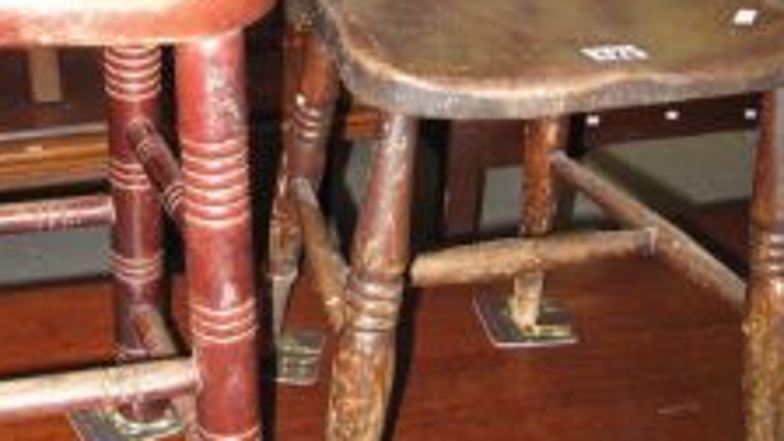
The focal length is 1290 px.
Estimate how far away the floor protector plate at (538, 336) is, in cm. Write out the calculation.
Edge pixels: (479, 322), (571, 322)
Real span: about 9.7 cm
Span in pixels = 571 - 479 = 92 px
Distance = focal length * real span / span in pixels = 1290 * 9.7 / 92 = 136.0 cm
